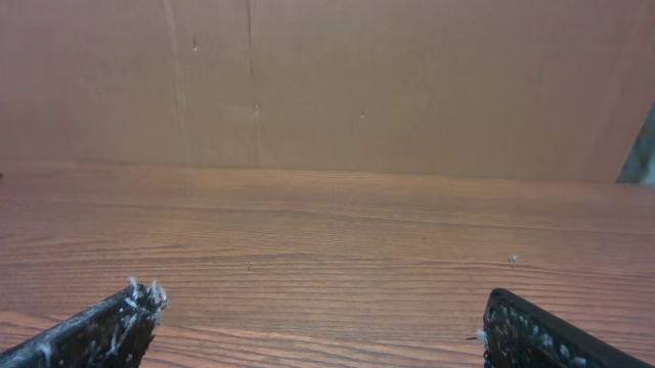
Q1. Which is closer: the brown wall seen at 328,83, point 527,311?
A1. Point 527,311

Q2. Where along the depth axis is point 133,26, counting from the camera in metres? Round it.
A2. Around 0.56 metres

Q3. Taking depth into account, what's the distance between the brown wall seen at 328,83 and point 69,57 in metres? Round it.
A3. Around 0.47 metres

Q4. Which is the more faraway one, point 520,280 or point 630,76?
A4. Point 630,76

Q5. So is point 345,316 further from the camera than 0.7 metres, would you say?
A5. No

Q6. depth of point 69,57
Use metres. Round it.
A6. Around 0.59 metres

